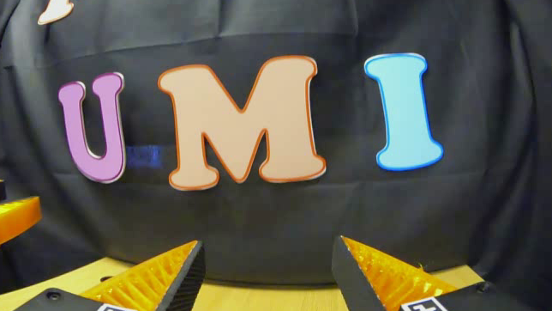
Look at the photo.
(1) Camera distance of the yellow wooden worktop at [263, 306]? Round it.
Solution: 23 in
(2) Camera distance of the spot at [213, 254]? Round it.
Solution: 27 in
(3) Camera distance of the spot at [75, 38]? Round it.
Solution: 24 in
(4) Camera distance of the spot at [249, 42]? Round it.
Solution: 23 in
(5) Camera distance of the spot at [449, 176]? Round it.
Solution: 22 in
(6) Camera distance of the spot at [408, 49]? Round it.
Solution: 23 in
